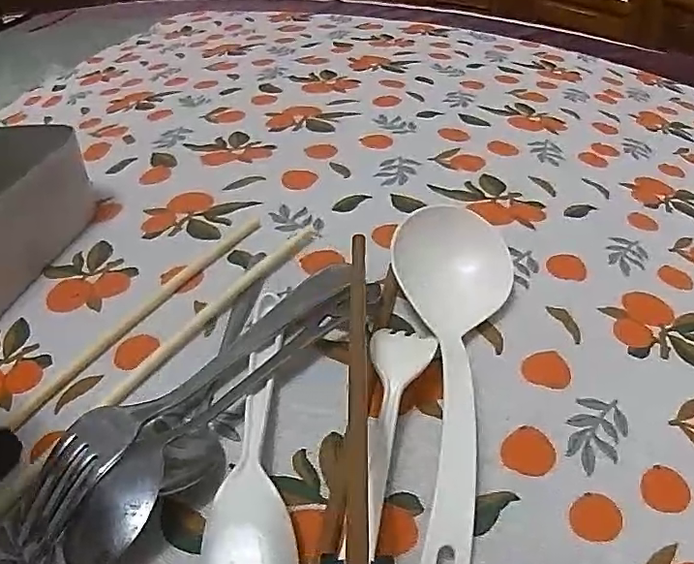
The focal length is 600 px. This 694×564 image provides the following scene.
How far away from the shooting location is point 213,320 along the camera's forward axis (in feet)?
0.845

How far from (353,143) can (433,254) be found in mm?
157

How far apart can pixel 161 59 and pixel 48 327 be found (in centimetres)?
41.5

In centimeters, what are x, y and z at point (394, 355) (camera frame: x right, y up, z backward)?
(1.7, -2.6, -21.1)

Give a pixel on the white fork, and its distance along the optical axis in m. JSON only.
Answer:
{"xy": [395, 355], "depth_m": 0.211}

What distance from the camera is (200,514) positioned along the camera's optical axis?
0.184m

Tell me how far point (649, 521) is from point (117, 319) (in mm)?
237

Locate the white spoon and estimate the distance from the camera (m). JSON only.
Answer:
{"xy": [247, 541], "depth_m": 0.159}

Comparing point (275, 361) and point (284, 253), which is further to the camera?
point (284, 253)

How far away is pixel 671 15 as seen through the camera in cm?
100.3

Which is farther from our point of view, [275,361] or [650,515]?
[275,361]

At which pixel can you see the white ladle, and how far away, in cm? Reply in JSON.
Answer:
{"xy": [452, 287], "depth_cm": 24.9}

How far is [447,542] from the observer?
0.528ft

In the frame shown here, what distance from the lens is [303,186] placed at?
1.132ft

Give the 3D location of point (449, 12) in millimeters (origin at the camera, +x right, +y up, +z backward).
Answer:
(202, 568, -1135)

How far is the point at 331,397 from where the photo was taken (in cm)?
22.2

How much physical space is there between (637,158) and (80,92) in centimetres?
49.1

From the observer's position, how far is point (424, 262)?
0.254 metres

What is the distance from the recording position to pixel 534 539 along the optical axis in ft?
0.568

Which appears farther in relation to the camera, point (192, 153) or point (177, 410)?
point (192, 153)
